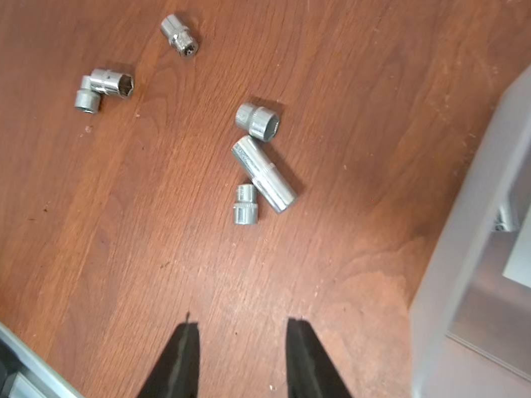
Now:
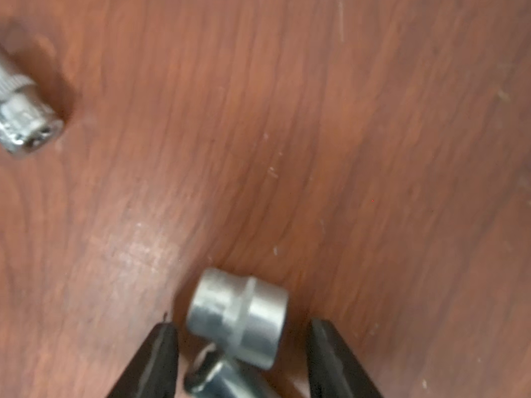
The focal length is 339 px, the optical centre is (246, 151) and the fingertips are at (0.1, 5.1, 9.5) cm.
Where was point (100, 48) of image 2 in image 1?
[215, 20]
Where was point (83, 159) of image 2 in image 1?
[203, 64]
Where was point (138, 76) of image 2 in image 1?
[228, 30]
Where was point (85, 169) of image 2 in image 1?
[203, 68]
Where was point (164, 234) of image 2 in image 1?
[231, 94]
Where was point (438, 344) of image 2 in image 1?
[351, 146]
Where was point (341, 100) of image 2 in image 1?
[308, 35]
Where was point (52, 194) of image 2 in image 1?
[189, 79]
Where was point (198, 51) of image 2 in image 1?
[252, 19]
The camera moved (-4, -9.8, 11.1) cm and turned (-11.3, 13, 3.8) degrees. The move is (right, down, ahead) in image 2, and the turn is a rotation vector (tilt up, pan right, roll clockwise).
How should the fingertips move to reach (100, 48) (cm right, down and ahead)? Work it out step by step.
In image 1: (215, 20)
Lens distortion: small, but non-square pixels can throw off triangulation
Depth by eye ≈ 8.9 cm
Right of the camera ≈ -3.8 cm
Down from the camera ≈ -2.5 cm
From the fingertips = (right, down, depth) - fingertips = (-3.8, -2.5, 8.9) - (0.1, 5.1, 9.5) = (-3.9, -7.6, -0.6) cm
Between the fingers? no
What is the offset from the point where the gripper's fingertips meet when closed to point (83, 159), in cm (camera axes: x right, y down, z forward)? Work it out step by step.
In image 1: (203, 64)
Lens distortion: small, but non-square pixels can throw off triangulation
Depth by eye ≈ 9.3 cm
Right of the camera = (x - centre x) · depth / focal length = (83 - 246) · 9.3 / 339 = -4.5 cm
Down from the camera = (y - centre y) · depth / focal length = (159 - 151) · 9.3 / 339 = 0.2 cm
From the fingertips = (right, down, depth) - fingertips = (-4.5, 0.2, 9.3) - (0.1, 5.1, 9.5) = (-4.6, -4.9, -0.2) cm
Between the fingers? no
